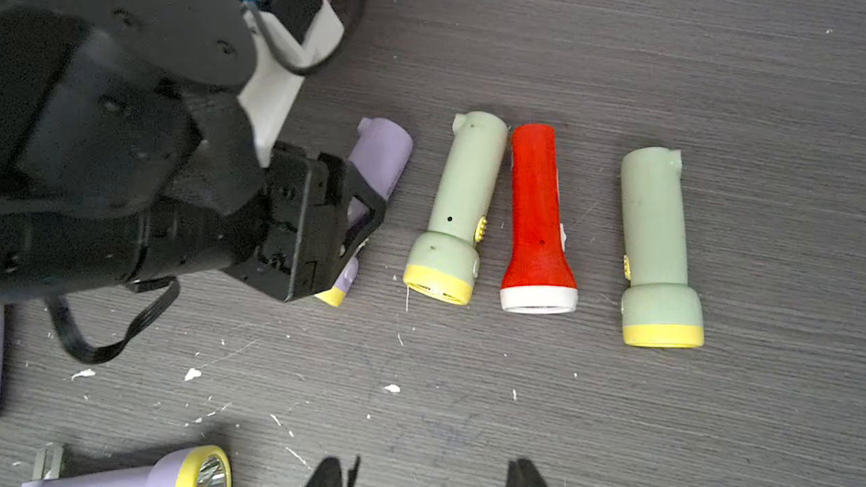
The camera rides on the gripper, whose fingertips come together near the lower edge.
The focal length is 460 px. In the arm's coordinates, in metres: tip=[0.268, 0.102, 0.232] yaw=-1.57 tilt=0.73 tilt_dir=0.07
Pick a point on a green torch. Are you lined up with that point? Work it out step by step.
Green torch: pixel (459, 210)
Going straight down, the gripper lands at: (456, 391)
Error right in the picture ≈ 0.002 m
Error up in the picture ≈ 0.104 m
Picture right, in the arm's axes = (cos(yaw), sin(yaw)) = (cos(-1.57), sin(-1.57)) = (0.001, -1.000)
Picture up, in the arm's axes = (-sin(yaw), cos(yaw)) = (1.000, 0.001)
Move = error right × picture right + error up × picture up = 0.002 × (0.001, -1.000) + 0.104 × (1.000, 0.001) = (0.104, -0.002) m
New position = tip + move = (0.268, 0.102) + (0.104, -0.002) = (0.372, 0.100) m
Length of the move = √(0.104² + (-0.002)²) = 0.104 m
Lined up (within 0.02 m)? 0.104 ≥ 0.02, so no
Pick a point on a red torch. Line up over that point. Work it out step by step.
Red torch: pixel (535, 220)
Going straight down, the gripper lands at: (456, 391)
Error right in the picture ≈ 0.050 m
Error up in the picture ≈ 0.098 m
Picture right, in the arm's axes = (cos(yaw), sin(yaw)) = (cos(-1.57), sin(-1.57)) = (0.001, -1.000)
Picture up, in the arm's axes = (-sin(yaw), cos(yaw)) = (1.000, 0.001)
Move = error right × picture right + error up × picture up = 0.050 × (0.001, -1.000) + 0.098 × (1.000, 0.001) = (0.098, -0.050) m
New position = tip + move = (0.268, 0.102) + (0.098, -0.050) = (0.366, 0.052) m
Length of the move = √(0.098² + (-0.050)²) = 0.110 m
Lined up to begin with (within 0.02 m)? 0.110 ≥ 0.02, so no
